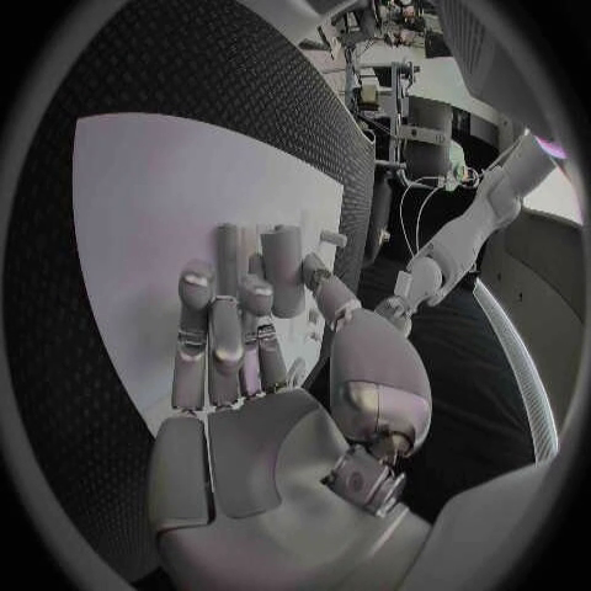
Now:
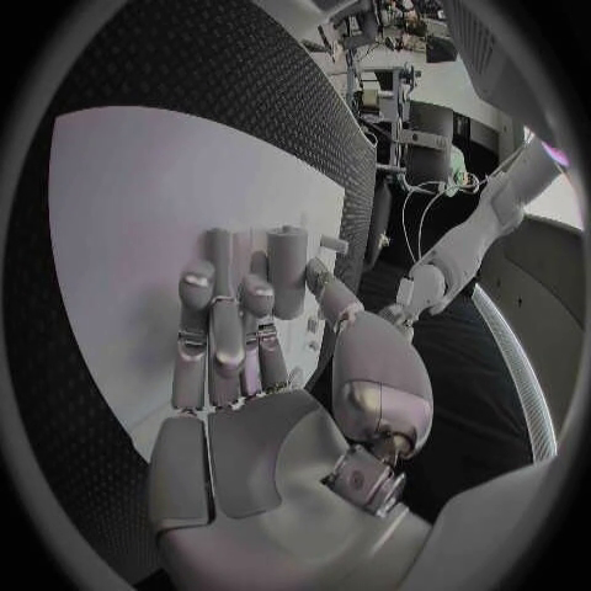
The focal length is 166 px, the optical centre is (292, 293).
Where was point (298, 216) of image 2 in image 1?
[298, 213]
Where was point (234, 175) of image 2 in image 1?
[240, 176]
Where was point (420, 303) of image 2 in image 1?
[418, 295]
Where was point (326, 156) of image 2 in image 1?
[325, 155]
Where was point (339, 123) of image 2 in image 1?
[337, 122]
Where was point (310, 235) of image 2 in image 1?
[310, 231]
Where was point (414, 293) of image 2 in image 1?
[412, 286]
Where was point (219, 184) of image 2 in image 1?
[227, 184]
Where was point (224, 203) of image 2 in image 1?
[232, 202]
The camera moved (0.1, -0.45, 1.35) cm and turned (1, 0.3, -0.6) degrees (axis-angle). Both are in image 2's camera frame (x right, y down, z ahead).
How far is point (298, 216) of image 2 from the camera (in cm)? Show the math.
Same point in image 1: (298, 213)
Lens distortion: too large to triangulate
Depth by eye: about 19.7 cm
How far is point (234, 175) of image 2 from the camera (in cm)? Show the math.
Same point in image 1: (240, 176)
Lens distortion: too large to triangulate
Depth by eye: about 11.5 cm
